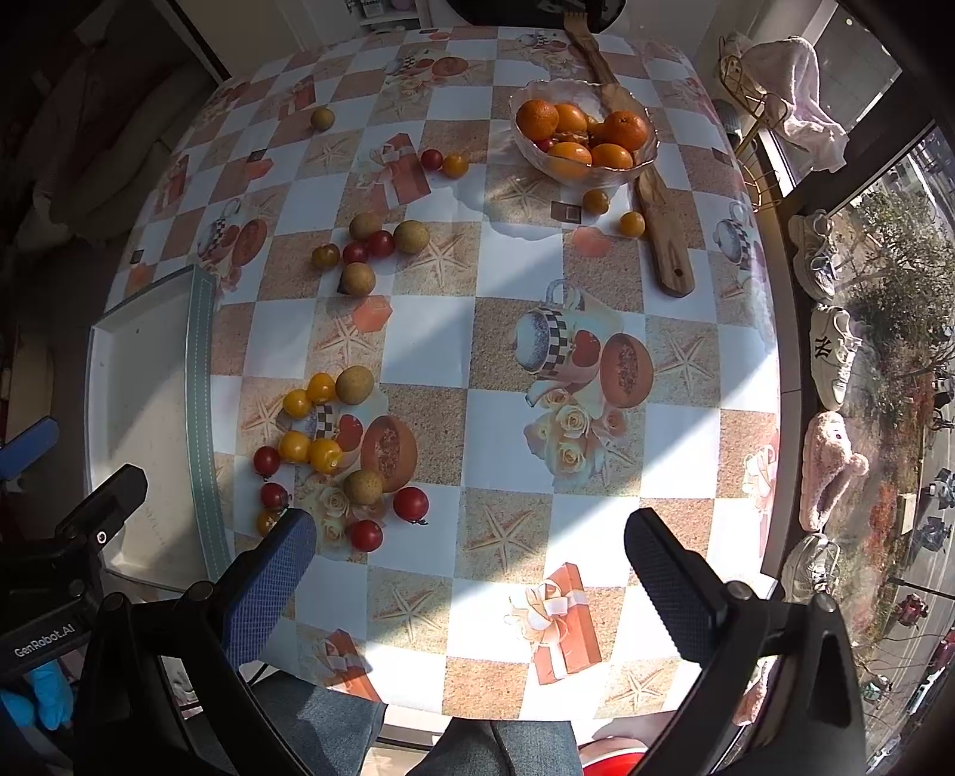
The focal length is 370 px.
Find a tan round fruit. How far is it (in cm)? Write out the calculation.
Position in the image: (356, 384)
Opposite edges: (339, 399), (369, 370)
Size in pixels = sqrt((369 - 339)**2 + (399 - 370)**2) = 42 px
Real size ~ 2.8 cm
Depth = focal length * real size / size in pixels = 370 * 2.8 / 42 = 24.7 cm
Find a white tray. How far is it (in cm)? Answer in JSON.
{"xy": [167, 405], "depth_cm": 26.5}
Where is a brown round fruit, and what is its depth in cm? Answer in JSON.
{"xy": [356, 276], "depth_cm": 24.2}
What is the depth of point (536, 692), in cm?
21.6
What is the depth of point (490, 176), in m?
0.263
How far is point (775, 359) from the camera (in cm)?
22.0
